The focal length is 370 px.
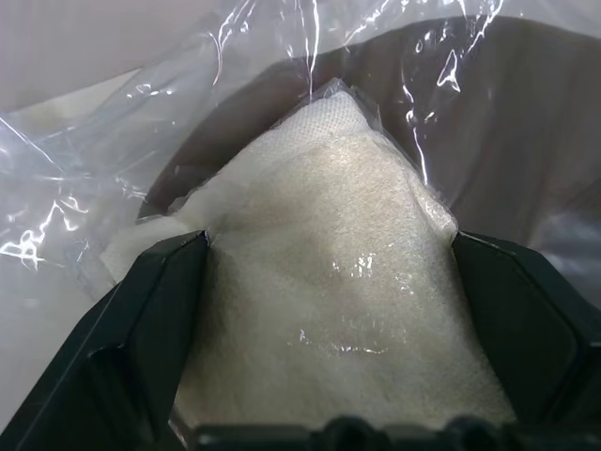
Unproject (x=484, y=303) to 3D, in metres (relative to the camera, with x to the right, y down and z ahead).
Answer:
(0.041, 0.017, 0.083)

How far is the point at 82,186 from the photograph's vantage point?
0.405 feet

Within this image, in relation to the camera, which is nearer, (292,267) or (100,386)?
(100,386)

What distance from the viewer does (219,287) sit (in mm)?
93

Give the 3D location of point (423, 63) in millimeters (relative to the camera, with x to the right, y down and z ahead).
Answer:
(41, -54, 122)

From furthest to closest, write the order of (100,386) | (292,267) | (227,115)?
(227,115)
(292,267)
(100,386)

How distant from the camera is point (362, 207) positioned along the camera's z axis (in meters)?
0.092

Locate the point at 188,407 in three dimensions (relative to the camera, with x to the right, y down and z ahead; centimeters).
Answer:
(-2.6, 4.2, 8.4)

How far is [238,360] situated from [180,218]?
4.5 centimetres

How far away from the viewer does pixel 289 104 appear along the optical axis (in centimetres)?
11.9

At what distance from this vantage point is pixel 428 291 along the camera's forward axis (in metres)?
0.086

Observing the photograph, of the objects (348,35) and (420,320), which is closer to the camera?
(420,320)

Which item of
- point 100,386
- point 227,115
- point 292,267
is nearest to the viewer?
point 100,386

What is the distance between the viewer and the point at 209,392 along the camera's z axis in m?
0.084

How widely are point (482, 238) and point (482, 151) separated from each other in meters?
0.047

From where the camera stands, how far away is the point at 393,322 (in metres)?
0.081

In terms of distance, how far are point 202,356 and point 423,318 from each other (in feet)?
0.171

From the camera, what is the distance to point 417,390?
7.8 centimetres

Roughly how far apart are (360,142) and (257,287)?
48 millimetres

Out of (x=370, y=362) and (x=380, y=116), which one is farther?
(x=380, y=116)

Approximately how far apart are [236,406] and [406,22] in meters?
0.131

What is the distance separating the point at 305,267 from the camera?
0.087 meters

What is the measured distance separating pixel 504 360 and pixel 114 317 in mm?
76
